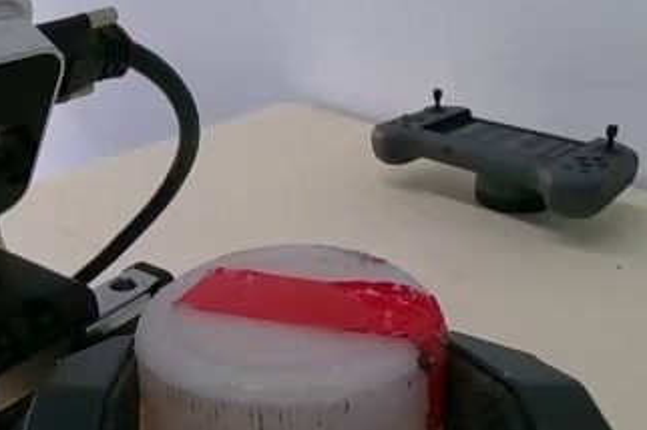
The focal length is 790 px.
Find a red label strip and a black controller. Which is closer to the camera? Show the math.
Red label strip: at (390, 310), depth ≈ 9.3 cm
Black controller: at (529, 169), depth ≈ 55.8 cm
Depths: 9.3 < 55.8
Answer: red label strip
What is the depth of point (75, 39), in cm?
15.1
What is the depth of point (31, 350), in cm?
15.9
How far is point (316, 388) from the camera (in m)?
0.08
